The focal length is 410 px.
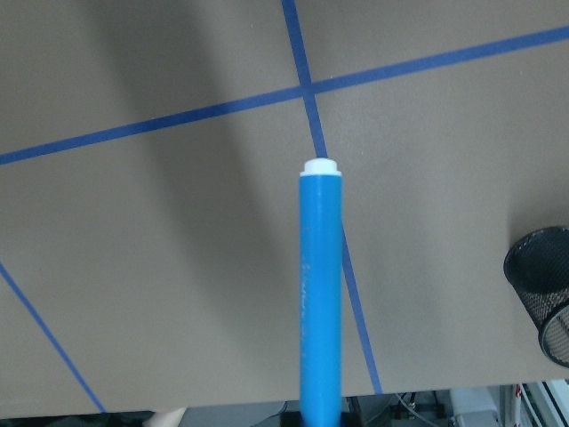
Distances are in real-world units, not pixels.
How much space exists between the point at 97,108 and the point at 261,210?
0.181 metres

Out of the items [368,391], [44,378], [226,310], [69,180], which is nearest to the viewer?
[69,180]

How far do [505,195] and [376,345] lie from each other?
232 mm

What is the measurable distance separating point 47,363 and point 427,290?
0.531 metres

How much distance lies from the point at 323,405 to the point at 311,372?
11 millimetres

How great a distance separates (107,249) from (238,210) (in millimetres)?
166

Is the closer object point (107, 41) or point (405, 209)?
point (107, 41)

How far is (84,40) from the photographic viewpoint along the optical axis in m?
0.348

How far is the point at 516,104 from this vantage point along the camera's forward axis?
33.9cm

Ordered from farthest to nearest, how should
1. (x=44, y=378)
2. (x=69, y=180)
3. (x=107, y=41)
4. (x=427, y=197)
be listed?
(x=44, y=378)
(x=69, y=180)
(x=427, y=197)
(x=107, y=41)

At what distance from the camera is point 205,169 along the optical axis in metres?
0.400

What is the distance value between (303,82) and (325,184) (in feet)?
0.793

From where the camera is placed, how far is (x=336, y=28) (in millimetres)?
325

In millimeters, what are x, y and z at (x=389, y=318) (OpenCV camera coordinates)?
(121, 123, 473)

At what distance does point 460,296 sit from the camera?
446 mm

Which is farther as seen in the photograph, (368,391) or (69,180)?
(368,391)

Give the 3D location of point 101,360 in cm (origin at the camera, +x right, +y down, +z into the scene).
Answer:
(-25.4, 20.6, 56.8)

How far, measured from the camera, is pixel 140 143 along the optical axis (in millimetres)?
392

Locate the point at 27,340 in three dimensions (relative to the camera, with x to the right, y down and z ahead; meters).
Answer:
(-0.356, 0.177, 0.564)

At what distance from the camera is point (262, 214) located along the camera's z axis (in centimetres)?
42.0

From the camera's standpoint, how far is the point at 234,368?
1.784 feet

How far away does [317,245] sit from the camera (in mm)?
130

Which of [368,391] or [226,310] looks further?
[368,391]
